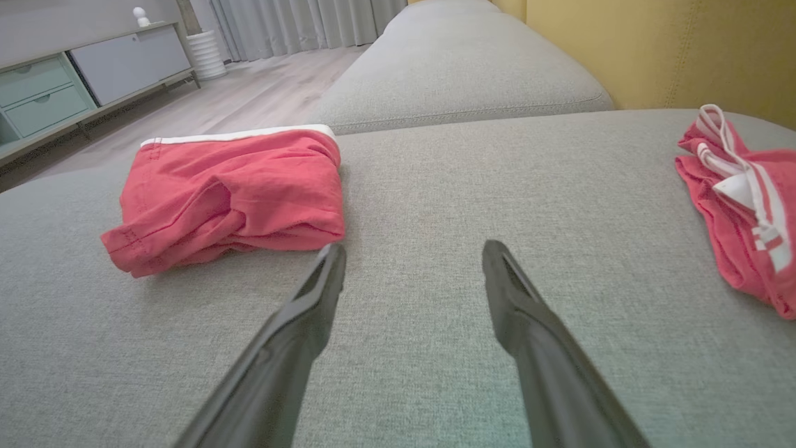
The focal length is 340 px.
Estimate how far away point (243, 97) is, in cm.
226.0
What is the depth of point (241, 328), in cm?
18.8
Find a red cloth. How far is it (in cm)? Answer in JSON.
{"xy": [771, 196], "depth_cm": 16.7}
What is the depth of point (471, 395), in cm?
14.8
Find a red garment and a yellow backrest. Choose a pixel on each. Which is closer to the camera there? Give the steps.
Red garment: at (236, 191), depth ~ 20.2 cm
Yellow backrest: at (697, 25), depth ~ 42.9 cm
Depths: 20.2 < 42.9
Answer: red garment
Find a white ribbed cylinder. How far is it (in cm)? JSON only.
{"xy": [202, 41], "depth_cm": 281.2}
